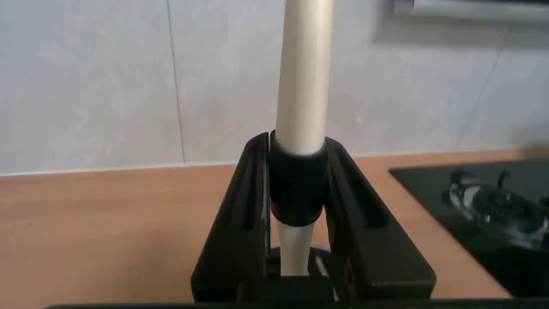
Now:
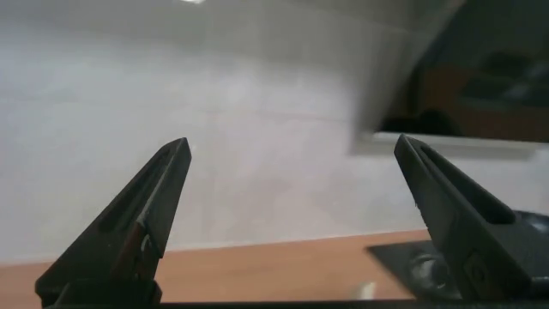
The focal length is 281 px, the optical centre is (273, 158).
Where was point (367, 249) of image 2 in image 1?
[390, 171]
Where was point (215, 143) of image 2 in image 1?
[172, 20]
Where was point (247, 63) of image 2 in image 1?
out of view
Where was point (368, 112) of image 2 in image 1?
out of view
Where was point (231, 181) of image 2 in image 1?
[204, 78]
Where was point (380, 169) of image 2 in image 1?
[419, 62]
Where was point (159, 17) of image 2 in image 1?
out of view
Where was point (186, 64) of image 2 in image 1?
out of view
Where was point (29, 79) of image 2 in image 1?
out of view
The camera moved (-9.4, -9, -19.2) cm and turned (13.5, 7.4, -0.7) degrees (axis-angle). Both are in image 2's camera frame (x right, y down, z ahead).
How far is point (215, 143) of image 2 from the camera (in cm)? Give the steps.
Same point in image 1: (172, 20)
Lens distortion: small
With the camera's turn undone = (172, 20) rotated by (-13.5, -7.4, 0.7) degrees = (141, 89)
Disparity in x = 141 - 215 = -74 px
Pixels from centre = 141 - 273 = -132 px
Depth = (focal length · move right - pixels from centre · move ahead) / disparity = (281 · (-9.4) - (-132) · (-19.2)) / (-74) = (-2641.4 - 2534.4) / (-74) = -5175.8 / (-74) = 69.9 cm
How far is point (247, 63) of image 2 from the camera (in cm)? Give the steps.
Same point in image 1: out of view, so can't triangulate
Depth ≈ 64.9 cm
